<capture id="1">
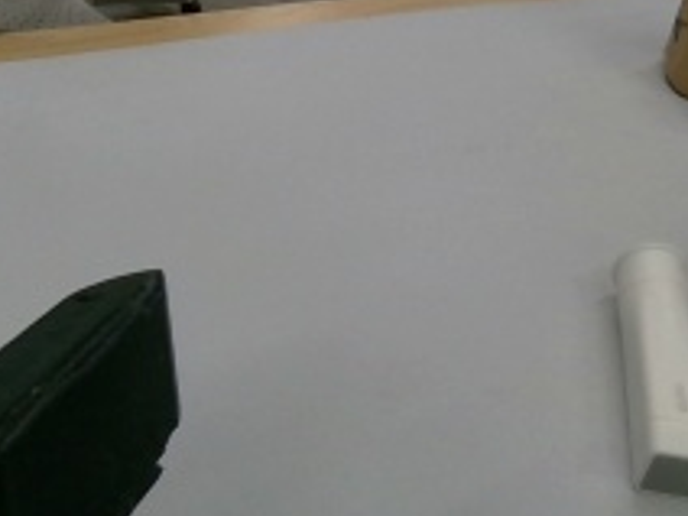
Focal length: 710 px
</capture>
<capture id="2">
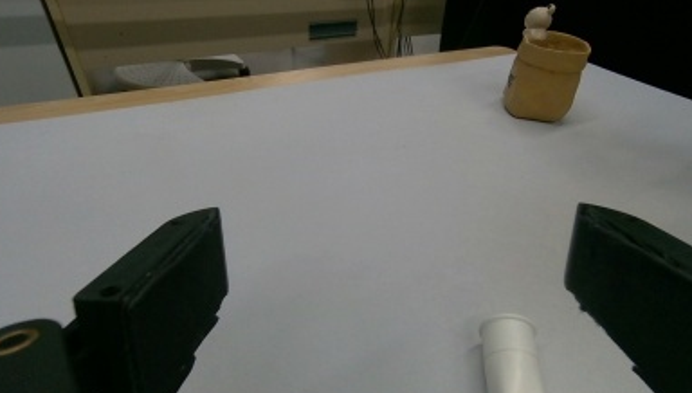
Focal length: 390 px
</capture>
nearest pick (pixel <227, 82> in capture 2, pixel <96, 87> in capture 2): pixel <227, 82> in capture 2
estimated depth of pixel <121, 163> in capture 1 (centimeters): 32.1
